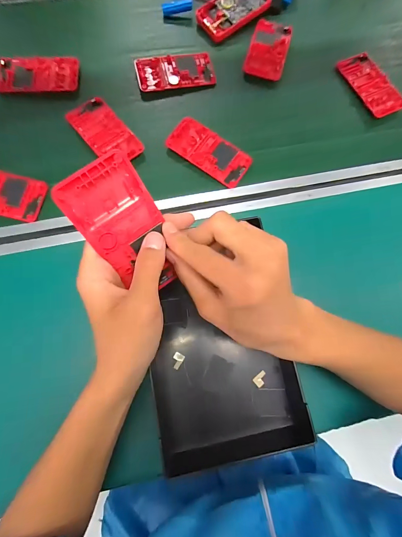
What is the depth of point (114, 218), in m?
0.23
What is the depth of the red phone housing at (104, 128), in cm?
41.2
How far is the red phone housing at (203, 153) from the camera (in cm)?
41.4
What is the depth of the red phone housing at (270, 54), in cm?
46.7
